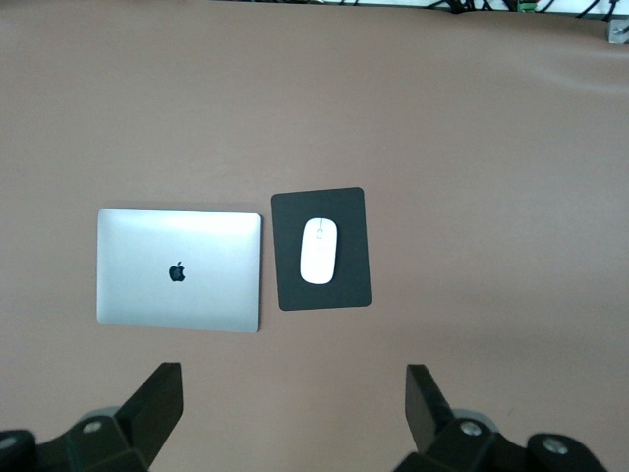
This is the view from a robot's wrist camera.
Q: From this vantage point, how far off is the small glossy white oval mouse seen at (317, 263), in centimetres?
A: About 64.7 cm.
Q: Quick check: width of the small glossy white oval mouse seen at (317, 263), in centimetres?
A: I'd estimate 5.7 cm.
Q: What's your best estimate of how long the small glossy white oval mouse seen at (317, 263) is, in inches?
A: Estimated 4.5 in.
